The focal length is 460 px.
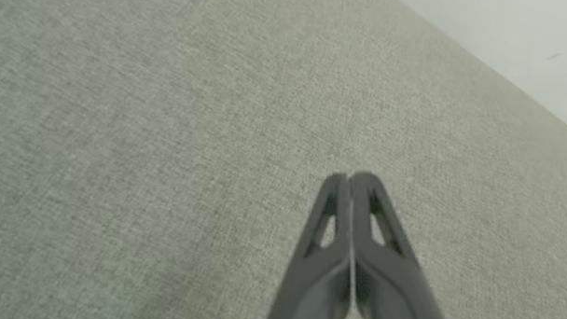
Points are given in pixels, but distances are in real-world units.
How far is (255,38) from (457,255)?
147mm

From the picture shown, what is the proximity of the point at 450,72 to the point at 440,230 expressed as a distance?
0.158m

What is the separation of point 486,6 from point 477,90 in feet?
0.917

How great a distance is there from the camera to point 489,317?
0.671 feet

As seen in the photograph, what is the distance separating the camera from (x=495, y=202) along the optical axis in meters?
0.254

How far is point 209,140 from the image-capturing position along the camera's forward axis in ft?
0.617

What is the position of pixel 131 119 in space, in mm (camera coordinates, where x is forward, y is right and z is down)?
(178, -57, -15)

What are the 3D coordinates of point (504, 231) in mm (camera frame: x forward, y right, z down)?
(243, 119, 40)

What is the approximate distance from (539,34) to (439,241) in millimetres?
462

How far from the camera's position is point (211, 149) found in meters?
0.187

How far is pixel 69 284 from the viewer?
142 mm

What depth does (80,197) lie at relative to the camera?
15.5 centimetres

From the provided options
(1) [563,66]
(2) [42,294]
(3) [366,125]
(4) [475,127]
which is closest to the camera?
(2) [42,294]

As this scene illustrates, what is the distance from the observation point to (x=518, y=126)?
1.097 feet

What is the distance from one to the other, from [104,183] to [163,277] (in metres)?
0.037

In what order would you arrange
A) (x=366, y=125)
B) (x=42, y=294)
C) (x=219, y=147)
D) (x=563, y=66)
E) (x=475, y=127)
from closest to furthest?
(x=42, y=294) → (x=219, y=147) → (x=366, y=125) → (x=475, y=127) → (x=563, y=66)

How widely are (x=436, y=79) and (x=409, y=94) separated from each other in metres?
0.043

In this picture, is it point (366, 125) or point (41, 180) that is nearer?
point (41, 180)

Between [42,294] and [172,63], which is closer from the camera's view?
[42,294]

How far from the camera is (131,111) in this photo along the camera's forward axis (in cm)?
18.0

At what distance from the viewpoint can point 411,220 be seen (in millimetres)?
215

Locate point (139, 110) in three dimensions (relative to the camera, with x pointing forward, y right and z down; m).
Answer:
(0.182, -0.055, -0.019)

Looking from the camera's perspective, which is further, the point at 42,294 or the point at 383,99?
the point at 383,99
